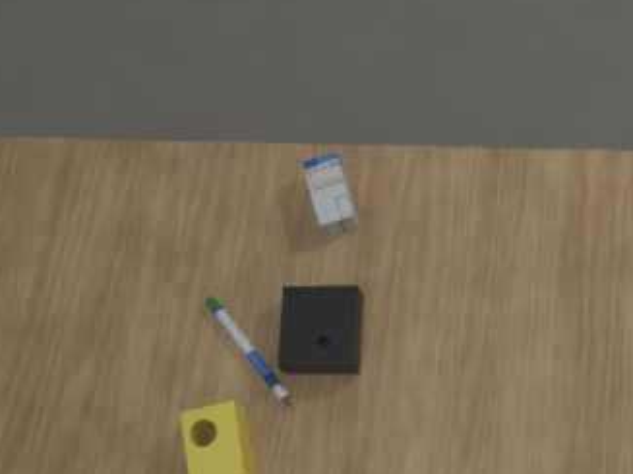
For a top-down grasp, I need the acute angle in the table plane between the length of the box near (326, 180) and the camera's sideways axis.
77 deg.
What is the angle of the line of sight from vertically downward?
26 deg.
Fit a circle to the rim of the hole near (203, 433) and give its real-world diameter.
0.027 m.
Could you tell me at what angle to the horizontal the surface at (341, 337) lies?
0 deg.
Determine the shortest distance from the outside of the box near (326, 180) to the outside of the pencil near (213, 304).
0.125 m.
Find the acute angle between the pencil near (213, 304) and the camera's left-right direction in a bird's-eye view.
53 deg.
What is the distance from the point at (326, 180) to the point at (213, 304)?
0.168 m.
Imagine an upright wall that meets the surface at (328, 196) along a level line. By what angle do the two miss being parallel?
90 deg.
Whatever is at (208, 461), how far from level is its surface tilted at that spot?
0 deg.
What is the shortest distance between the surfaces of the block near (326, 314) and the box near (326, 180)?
0.062 m.
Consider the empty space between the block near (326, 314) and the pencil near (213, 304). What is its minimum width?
0.009 m.
